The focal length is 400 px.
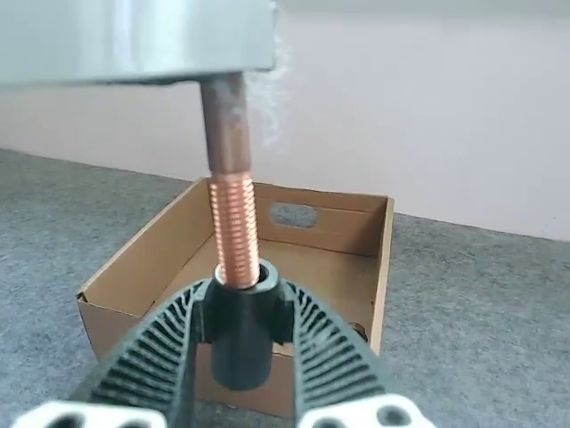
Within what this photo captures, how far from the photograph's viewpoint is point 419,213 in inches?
17.95

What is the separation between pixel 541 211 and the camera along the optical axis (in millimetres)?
405

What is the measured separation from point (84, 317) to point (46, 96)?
46.3 cm

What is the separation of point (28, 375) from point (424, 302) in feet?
1.019

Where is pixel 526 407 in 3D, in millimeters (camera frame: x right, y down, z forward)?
(151, 124, 256)

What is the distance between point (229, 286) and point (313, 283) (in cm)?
25.7

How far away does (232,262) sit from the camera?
0.104m

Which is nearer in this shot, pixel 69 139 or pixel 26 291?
pixel 26 291

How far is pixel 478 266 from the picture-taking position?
38.1 centimetres

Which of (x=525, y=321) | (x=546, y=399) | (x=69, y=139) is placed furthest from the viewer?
(x=69, y=139)

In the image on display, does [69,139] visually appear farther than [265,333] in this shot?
Yes

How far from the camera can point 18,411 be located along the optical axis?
0.265 m

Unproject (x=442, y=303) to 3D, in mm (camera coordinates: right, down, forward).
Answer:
(127, 75, 338)

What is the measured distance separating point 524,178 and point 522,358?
0.184 meters

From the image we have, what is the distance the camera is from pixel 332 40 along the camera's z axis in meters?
0.400

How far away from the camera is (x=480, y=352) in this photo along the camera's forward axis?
29.4 cm

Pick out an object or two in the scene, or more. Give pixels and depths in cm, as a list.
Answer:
- sleeve (239, 352): 11.4 cm

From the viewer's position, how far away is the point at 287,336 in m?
0.113
